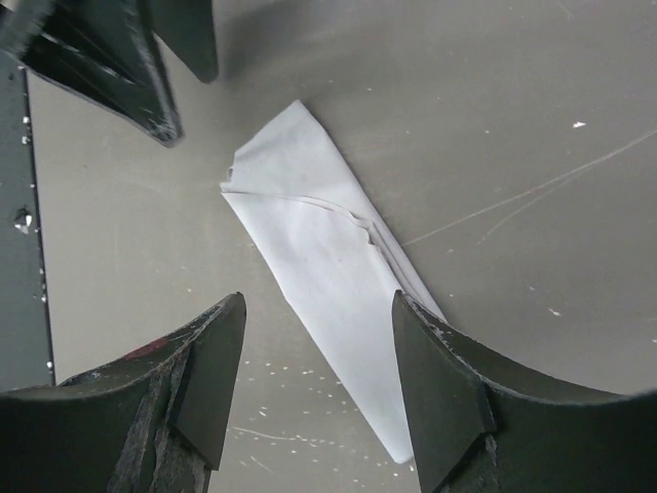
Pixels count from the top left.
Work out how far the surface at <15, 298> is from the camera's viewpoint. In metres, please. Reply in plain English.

The distance between the lens and the surface at <15, 298> is 0.328 m.

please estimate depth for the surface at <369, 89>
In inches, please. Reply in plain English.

Along the camera's viewing axis, the surface at <369, 89> is 10.5 in out.

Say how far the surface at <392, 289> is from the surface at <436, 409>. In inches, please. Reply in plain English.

distance from the surface at <392, 289> to the surface at <436, 409> is roughly 6.6 in

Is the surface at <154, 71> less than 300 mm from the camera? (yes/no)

yes

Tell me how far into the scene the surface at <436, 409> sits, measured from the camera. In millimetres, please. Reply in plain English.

The camera is separated from the surface at <436, 409> by 93 mm.

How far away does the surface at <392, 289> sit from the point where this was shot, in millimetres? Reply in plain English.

The surface at <392, 289> sits 260 mm from the camera.

